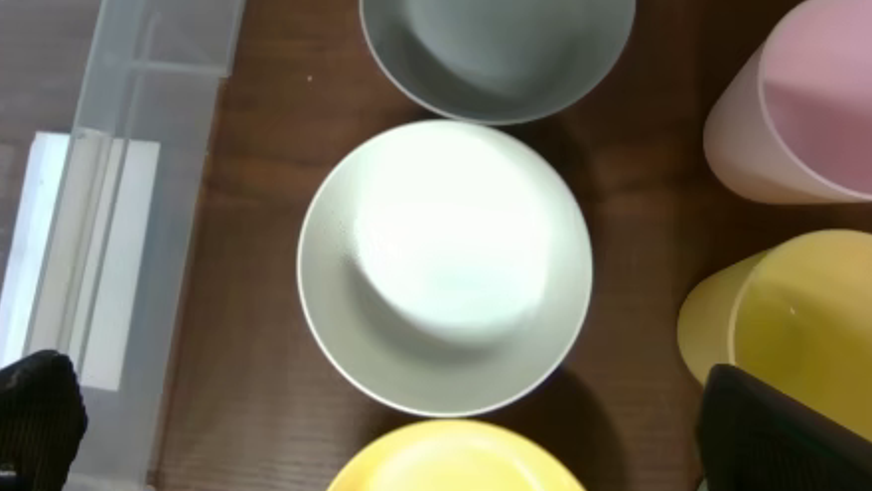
A gripper closing on the white bowl at column 445, row 249 needs an opening of about 0.119 meters.
The distance from the camera to the white bowl at column 445, row 249 is 0.304 meters.
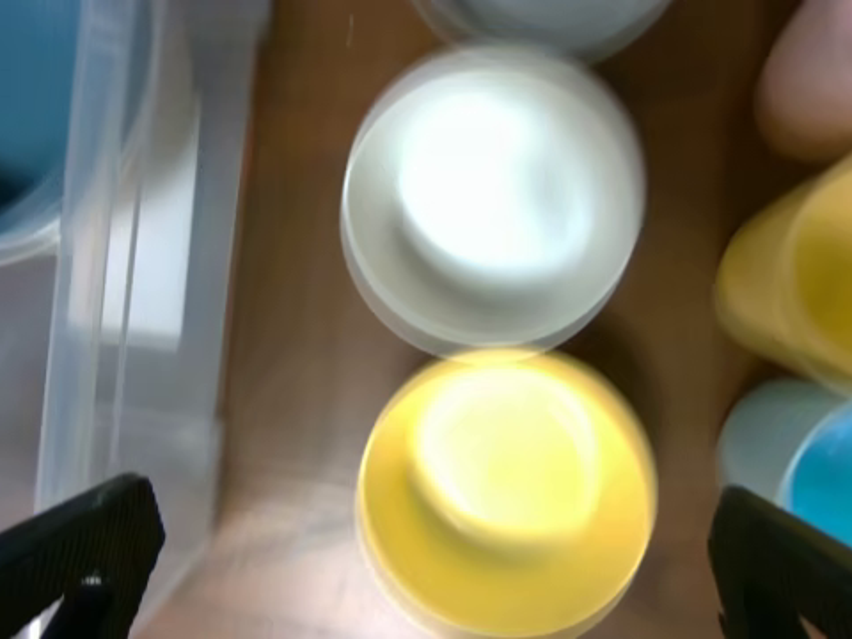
The distance from the camera to the white bowl at column 492, row 206 is 0.273 meters.
